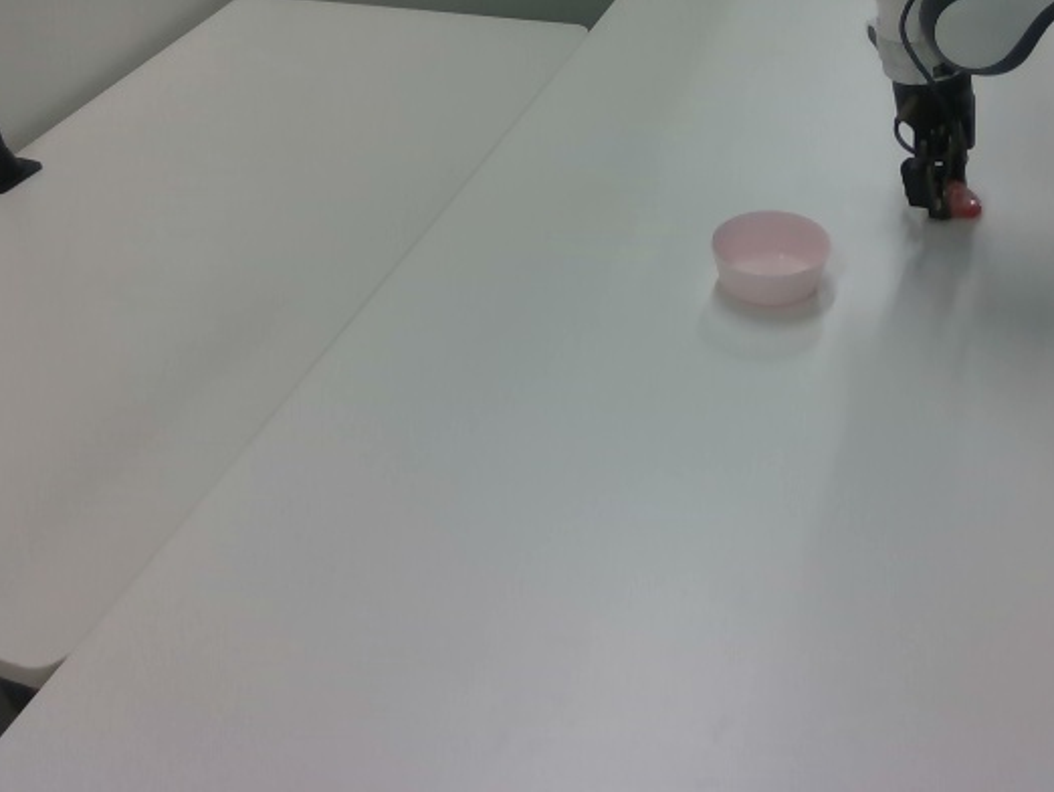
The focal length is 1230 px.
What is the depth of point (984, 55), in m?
1.034
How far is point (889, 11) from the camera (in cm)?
115.5
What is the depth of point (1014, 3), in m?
1.001
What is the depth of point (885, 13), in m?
1.163
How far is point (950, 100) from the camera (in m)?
1.202
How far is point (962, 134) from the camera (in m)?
1.273
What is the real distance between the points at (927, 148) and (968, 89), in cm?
6.8
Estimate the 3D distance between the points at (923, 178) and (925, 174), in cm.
0.7
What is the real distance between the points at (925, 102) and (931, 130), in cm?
3.3
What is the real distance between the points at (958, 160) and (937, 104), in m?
0.126
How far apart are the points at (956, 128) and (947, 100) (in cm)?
6.7
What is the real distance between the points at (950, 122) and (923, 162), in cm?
4.6
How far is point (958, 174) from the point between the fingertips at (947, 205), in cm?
3.4
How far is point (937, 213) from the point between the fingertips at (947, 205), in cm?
4.2
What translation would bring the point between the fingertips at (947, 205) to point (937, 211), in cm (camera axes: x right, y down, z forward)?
-2.2, 0.9, -3.7
